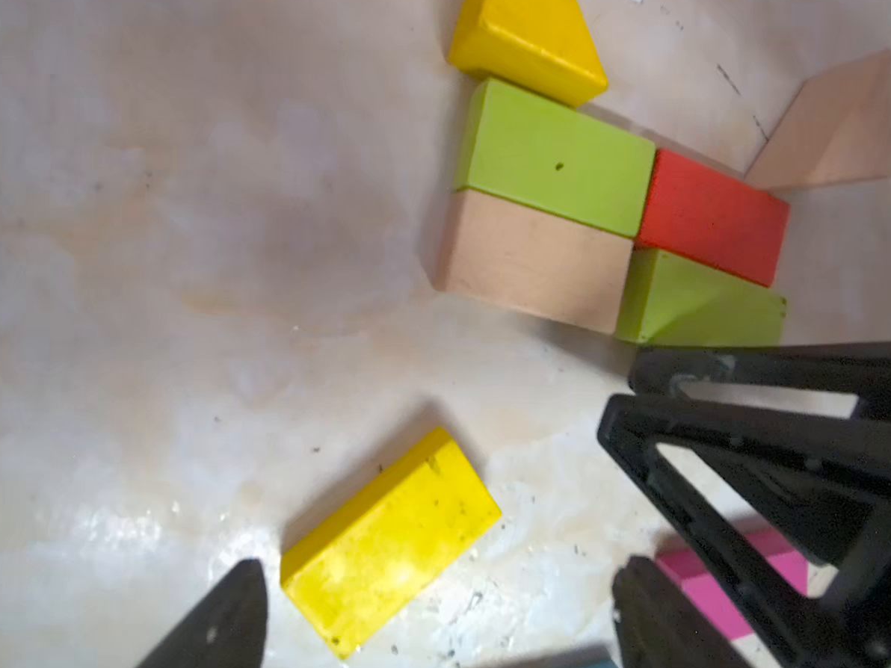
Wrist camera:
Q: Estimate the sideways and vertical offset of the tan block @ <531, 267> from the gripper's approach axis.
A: 2.7 cm to the right and 2.8 cm up
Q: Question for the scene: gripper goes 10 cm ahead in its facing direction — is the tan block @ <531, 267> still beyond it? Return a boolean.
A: false
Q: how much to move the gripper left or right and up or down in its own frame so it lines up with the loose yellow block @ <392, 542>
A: 1.4 cm to the left and 3.6 cm down
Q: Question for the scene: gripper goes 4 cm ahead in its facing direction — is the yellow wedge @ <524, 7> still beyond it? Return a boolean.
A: true
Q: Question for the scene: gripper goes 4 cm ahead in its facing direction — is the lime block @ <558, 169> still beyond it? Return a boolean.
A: true
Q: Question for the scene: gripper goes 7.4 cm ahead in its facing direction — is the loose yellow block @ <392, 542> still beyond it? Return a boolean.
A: false
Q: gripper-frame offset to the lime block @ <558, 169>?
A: 3.6 cm to the right, 5.2 cm up and 9.1 cm forward
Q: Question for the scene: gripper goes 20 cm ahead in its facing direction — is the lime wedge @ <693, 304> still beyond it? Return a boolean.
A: false
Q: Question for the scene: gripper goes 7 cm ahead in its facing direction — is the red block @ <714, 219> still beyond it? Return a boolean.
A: true
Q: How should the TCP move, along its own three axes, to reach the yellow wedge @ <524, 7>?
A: 2.2 cm to the right, 9.3 cm up and 8.7 cm forward
